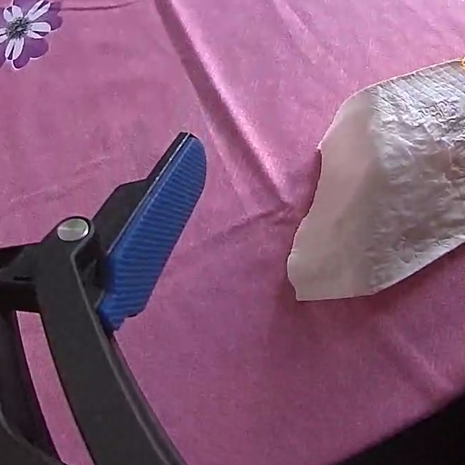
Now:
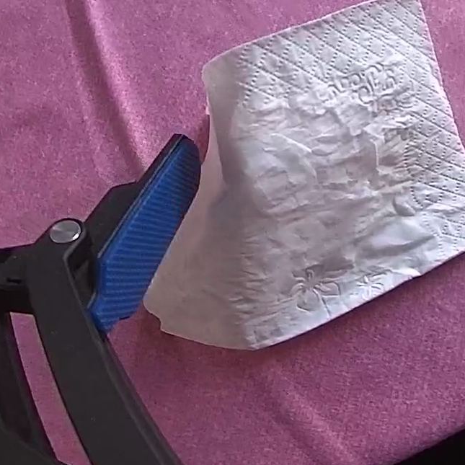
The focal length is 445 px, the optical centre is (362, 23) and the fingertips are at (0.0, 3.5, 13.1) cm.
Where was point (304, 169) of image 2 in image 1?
[409, 157]
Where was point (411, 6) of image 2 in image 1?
[459, 69]
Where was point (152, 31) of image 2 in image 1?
[266, 96]
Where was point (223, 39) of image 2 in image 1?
[321, 101]
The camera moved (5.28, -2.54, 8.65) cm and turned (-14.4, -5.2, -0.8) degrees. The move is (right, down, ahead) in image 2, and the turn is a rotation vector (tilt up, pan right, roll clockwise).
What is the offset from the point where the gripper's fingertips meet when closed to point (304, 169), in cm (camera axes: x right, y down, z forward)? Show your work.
Match in image 1: (409, 157)
Lens distortion: small
Without the rotation = (409, 157) rotated by (14.4, 5.2, 0.8) degrees = (447, 43)
Disparity in x = 447 - 304 = 143 px
Pixels from centre = 447 - 362 = 85 px
Depth = (focal length · move right - pixels from centre · move ahead) / disparity = (445 · 5.28 - 85 · 8.65) / 143 = (2349.6 - 735.25) / 143 = 1614.35 / 143 = 11.3 cm
Right of the camera ≈ -1.5 cm
Down from the camera ≈ 3.9 cm
From the fingertips = (right, down, depth) - fingertips = (-1.5, 3.9, 11.3) - (0.0, 3.5, 13.1) = (-1.5, 0.4, -1.8) cm
If I closed now, would that point be between the fingertips? yes
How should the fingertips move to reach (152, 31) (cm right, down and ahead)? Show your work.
Match in image 1: (266, 96)
Lens distortion: too large to triangulate
Estimated depth ≈ 16.4 cm
Right of the camera ≈ -8.4 cm
Down from the camera ≈ 0.3 cm
From the fingertips = (right, down, depth) - fingertips = (-8.4, 0.3, 16.4) - (0.0, 3.5, 13.1) = (-8.4, -3.2, 3.3) cm
If I closed now, would that point be between the fingertips? no
